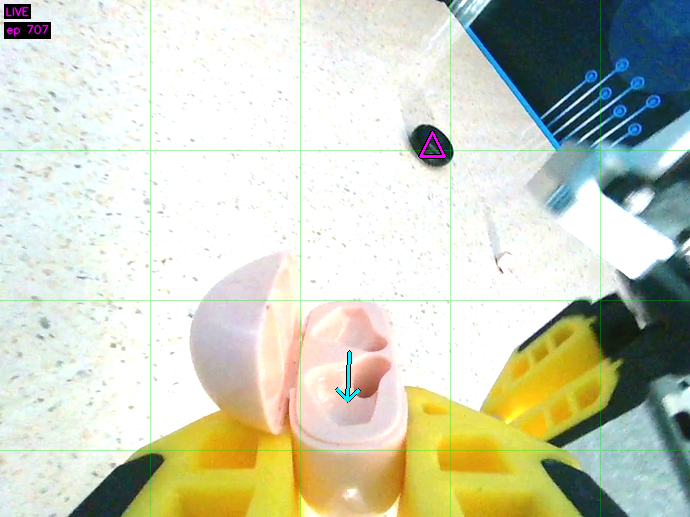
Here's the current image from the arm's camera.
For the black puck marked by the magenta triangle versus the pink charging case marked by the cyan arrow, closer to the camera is the pink charging case.
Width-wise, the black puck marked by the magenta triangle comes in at 0.048 m.
